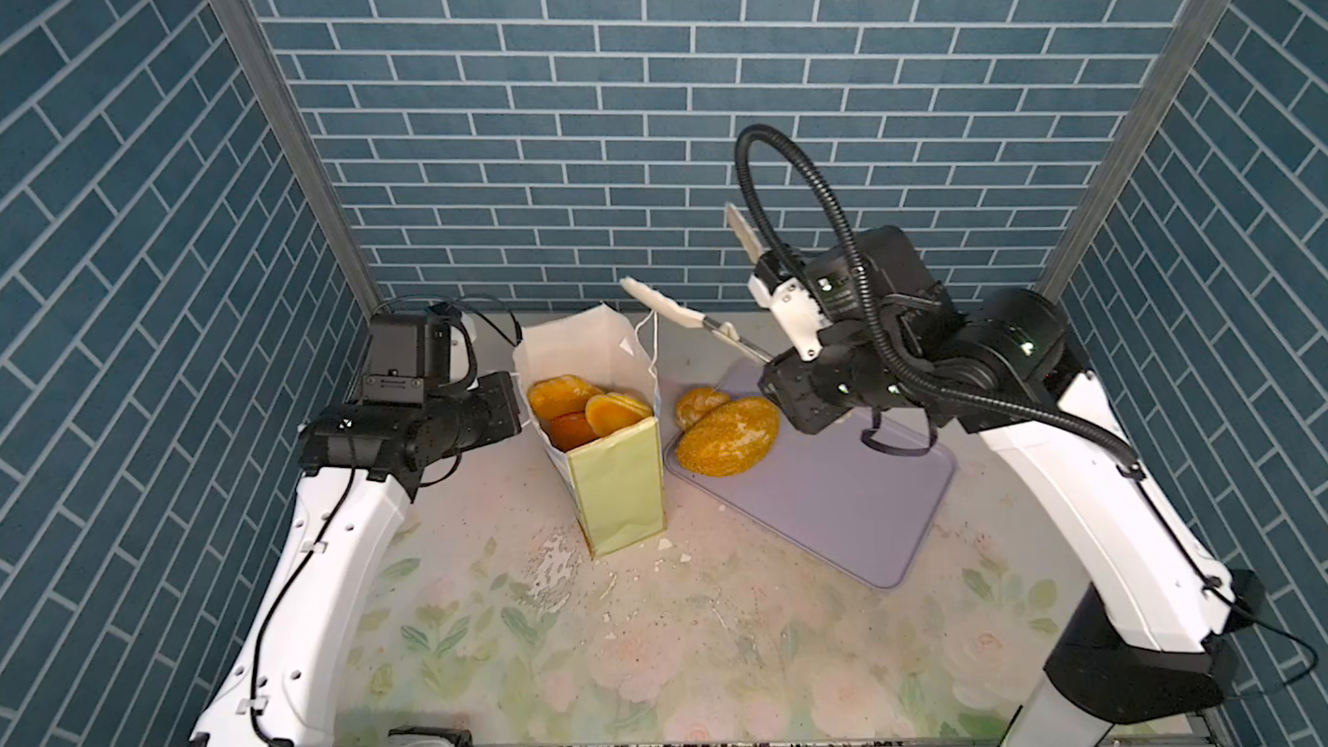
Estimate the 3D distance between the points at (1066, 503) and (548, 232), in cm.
91.1
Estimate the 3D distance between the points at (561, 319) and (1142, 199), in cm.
85.7
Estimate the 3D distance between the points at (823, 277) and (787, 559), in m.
0.580
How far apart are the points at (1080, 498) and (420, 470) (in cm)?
46.3
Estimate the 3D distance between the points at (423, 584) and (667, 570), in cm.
33.0
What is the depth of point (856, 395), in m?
0.525
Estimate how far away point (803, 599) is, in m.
0.912
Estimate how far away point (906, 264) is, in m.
0.453
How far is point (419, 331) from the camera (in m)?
0.564
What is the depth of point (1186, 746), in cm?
81.4
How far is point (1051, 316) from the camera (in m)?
0.420
